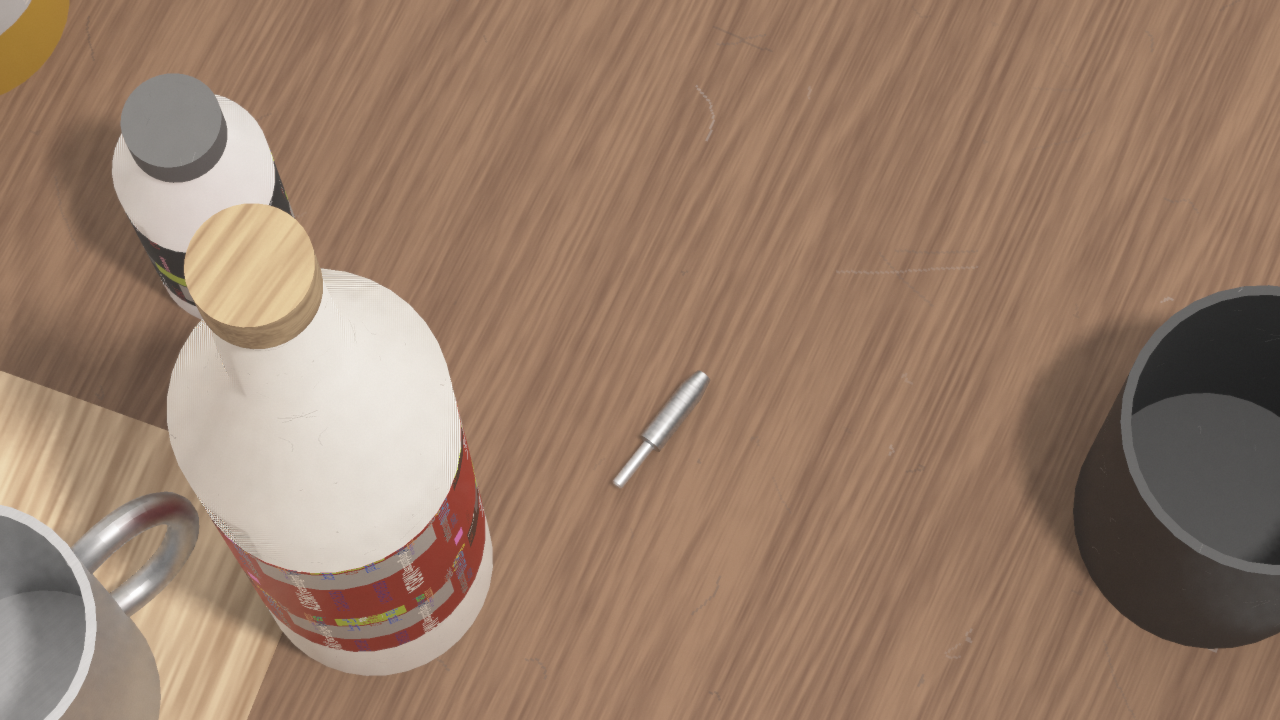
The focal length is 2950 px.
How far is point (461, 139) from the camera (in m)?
1.006
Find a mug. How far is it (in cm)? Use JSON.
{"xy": [59, 619], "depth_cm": 95.5}
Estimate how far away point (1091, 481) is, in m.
0.923
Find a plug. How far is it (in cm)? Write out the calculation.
Location: (665, 423)
Edges: (616, 485), (704, 374)
Size in pixels = √((704 - 616)² + (485 - 374)²) = 142 px
True size ≈ 4.7 cm
Depth = focal length · true size / size in pixels = 2950 · 4.7 / 142 = 97.6 cm
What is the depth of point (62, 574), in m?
0.924
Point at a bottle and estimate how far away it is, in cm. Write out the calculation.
Location: (187, 169)
Edges: (131, 222), (269, 149)
Size in pixels = √((269 - 131)² + (222 - 149)²) = 156 px
True size ≈ 4.8 cm
Depth = focal length · true size / size in pixels = 2950 · 4.8 / 156 = 90.8 cm
